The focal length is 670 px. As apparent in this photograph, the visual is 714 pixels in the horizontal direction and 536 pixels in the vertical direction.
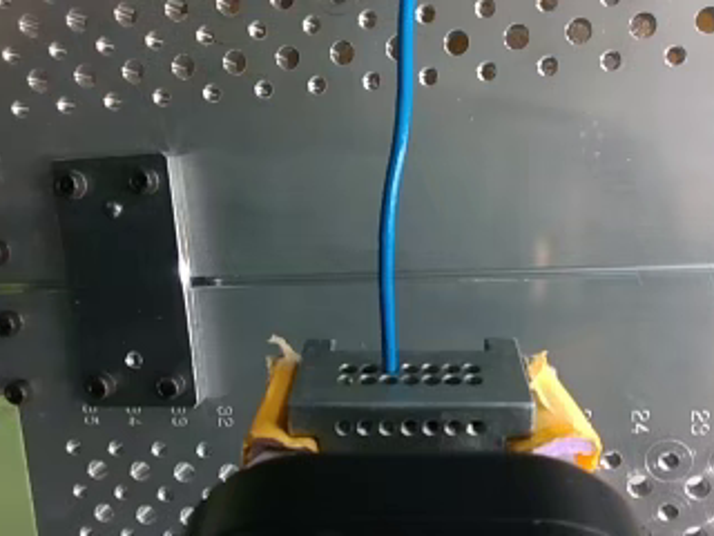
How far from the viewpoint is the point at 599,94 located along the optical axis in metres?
0.221

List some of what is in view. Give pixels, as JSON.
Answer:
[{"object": "blue cable", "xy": [391, 202]}, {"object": "dark perforated block", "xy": [409, 387]}]

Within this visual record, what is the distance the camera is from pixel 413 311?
0.249m

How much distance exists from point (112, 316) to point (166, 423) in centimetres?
4.9

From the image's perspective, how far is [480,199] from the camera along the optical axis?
0.236 m

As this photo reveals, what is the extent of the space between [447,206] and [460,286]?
1.17 inches

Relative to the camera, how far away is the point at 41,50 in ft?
0.868

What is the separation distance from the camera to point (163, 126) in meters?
0.258

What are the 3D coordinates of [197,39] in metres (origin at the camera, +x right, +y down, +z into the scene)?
(-0.057, -0.082, 0.250)

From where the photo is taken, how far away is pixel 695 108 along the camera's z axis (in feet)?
0.705

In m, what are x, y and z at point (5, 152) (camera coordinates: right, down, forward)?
(-0.138, -0.045, 0.276)

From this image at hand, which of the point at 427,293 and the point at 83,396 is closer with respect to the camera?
the point at 427,293

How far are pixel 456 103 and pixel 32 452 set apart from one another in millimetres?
231

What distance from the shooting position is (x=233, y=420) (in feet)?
0.899

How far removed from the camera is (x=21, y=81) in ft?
0.882

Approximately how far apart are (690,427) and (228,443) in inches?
6.97

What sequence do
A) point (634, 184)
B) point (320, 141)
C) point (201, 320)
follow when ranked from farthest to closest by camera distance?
1. point (201, 320)
2. point (320, 141)
3. point (634, 184)

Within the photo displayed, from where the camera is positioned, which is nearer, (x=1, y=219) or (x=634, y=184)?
(x=634, y=184)
